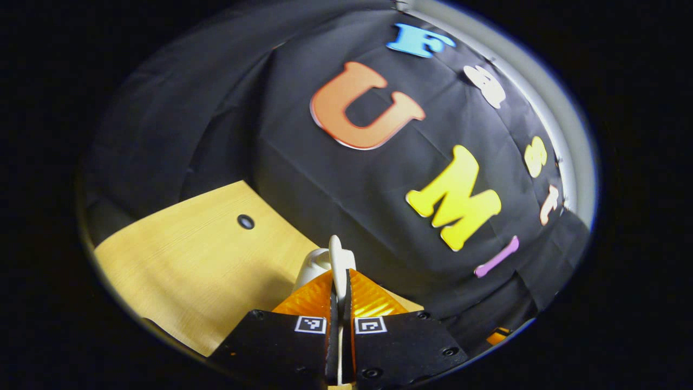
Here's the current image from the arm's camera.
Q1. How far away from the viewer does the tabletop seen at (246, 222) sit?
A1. 0.373 metres

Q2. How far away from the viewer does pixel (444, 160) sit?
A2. 0.428 metres

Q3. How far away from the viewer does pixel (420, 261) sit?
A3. 0.545 metres

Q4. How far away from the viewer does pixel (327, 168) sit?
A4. 0.450 metres

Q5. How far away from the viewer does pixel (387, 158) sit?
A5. 0.436 metres

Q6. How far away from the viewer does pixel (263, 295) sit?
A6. 0.251 metres

